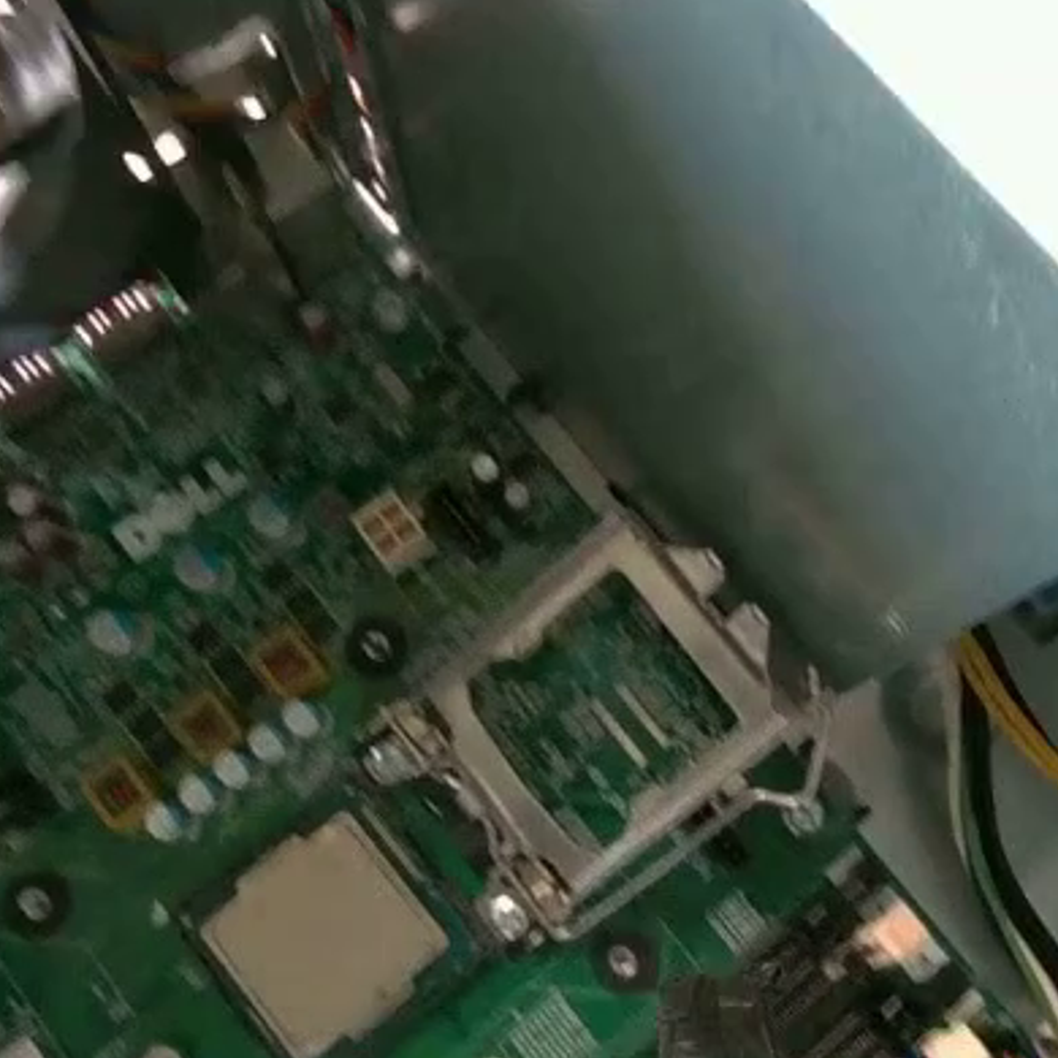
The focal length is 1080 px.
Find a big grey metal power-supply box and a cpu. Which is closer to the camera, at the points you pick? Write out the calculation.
Big grey metal power-supply box: pixel (874, 332), depth ~ 10.4 cm
Cpu: pixel (324, 934), depth ~ 18.7 cm
Compare the depths: 10.4 < 18.7
Closer: big grey metal power-supply box
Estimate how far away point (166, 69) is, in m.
0.180
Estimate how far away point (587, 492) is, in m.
0.224
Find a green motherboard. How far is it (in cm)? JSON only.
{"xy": [88, 709], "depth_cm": 19.9}
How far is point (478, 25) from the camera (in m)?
0.134
